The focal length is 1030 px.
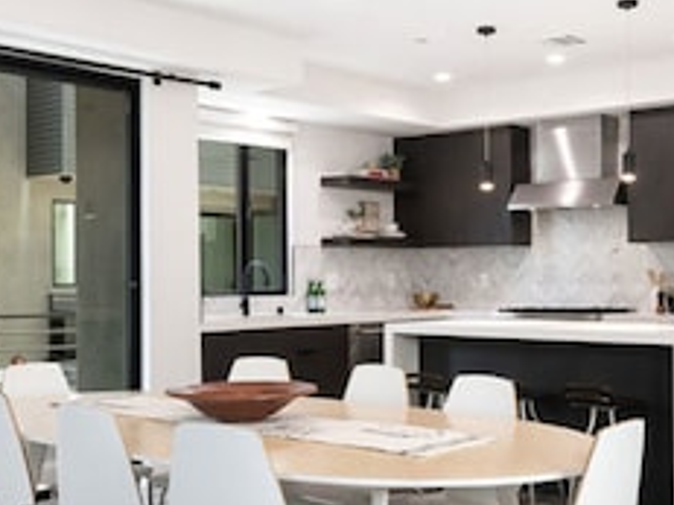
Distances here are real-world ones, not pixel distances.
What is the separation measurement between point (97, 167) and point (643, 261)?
4050 millimetres

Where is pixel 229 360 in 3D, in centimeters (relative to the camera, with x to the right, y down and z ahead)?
(-67, 69, 660)

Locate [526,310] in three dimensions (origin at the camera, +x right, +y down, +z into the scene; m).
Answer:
(1.40, 0.43, 7.50)

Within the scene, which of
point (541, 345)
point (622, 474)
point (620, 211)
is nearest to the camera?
point (622, 474)

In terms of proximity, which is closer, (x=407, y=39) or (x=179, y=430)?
(x=179, y=430)

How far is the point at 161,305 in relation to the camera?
610cm

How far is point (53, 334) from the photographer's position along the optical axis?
583 cm

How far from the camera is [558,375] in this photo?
5678mm

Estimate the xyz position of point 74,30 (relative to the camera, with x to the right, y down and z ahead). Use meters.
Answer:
(-1.31, -1.11, 5.29)

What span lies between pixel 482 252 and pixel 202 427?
20.5 ft

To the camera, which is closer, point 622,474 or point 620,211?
point 622,474

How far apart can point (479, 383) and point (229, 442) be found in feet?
4.71

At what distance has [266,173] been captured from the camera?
7913mm

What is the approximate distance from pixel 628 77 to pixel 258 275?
3.07 m

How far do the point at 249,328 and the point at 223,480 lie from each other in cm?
417

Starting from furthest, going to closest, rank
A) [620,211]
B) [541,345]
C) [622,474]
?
[620,211] → [541,345] → [622,474]

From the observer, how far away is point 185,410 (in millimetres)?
3791

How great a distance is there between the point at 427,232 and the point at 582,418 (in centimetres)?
308

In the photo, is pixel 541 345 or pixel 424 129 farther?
pixel 424 129

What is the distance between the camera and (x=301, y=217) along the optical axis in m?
7.96

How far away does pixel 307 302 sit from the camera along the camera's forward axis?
26.1 ft

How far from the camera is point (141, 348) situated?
608cm

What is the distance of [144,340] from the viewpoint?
6066mm
